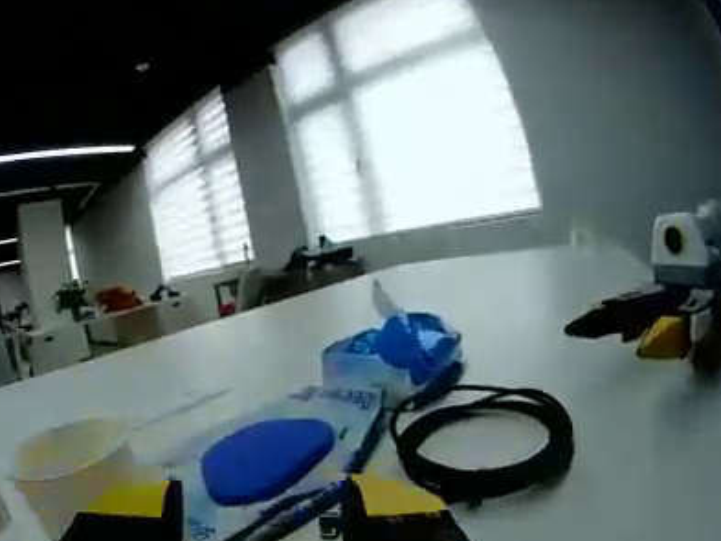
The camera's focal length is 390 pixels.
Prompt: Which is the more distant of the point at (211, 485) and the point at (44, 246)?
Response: The point at (44, 246).

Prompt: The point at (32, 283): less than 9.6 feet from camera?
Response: Nope.

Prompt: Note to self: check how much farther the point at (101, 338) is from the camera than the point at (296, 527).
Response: Approximately 8.9 feet.

